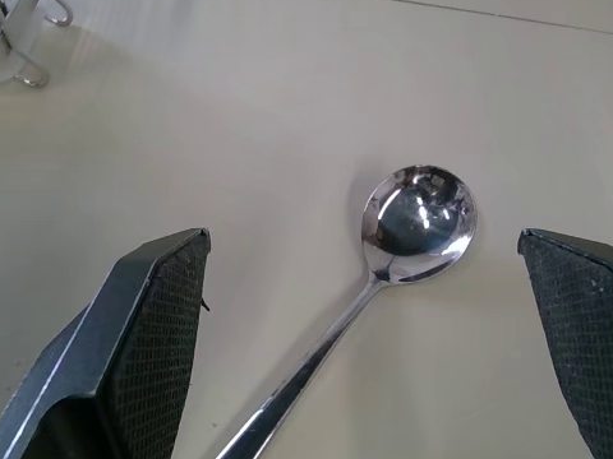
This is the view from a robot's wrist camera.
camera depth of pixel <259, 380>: 17 cm
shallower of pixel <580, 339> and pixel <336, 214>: Pixel <580, 339>
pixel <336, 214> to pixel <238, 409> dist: 9 cm
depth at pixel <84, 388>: 6 cm
